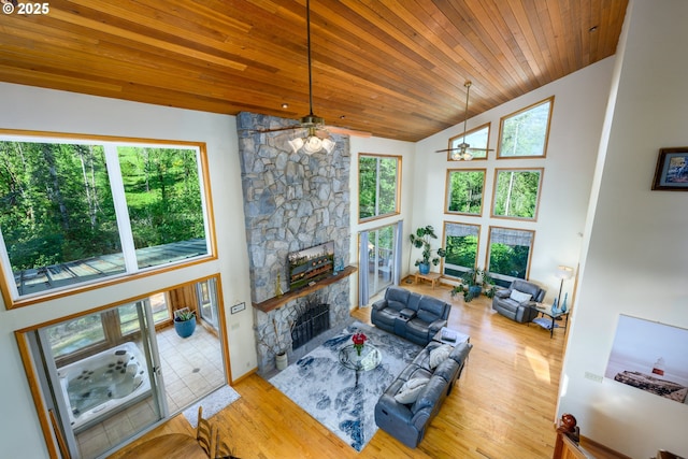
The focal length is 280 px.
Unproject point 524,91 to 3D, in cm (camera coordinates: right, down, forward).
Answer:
(448, -342, 695)

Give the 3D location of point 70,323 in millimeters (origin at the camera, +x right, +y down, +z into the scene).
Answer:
(-3296, 1127, 3365)

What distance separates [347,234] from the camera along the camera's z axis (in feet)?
22.2

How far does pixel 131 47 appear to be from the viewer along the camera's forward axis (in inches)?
99.5

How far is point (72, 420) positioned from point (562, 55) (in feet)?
31.8

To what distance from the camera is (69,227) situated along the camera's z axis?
326 centimetres

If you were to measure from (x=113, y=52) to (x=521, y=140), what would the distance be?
27.9 feet

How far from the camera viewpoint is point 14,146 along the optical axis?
2.88 metres

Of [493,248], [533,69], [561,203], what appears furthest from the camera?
[493,248]

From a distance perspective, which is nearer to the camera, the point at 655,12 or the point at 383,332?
the point at 655,12

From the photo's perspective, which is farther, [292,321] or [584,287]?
[292,321]

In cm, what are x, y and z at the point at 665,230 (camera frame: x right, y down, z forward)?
(358, 1, 310)

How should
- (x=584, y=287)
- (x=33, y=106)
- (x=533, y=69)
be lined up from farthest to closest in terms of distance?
(x=533, y=69), (x=584, y=287), (x=33, y=106)

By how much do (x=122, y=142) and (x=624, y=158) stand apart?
5.98 metres

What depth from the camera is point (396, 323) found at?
21.2 feet

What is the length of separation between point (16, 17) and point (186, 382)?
5243 mm

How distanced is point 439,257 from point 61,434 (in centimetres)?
913

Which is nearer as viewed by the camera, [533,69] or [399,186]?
[533,69]

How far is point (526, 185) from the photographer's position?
300 inches

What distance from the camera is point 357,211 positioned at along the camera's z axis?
7199mm

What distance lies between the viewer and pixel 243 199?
15.3 ft

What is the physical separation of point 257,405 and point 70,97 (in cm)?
480

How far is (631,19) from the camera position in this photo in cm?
301
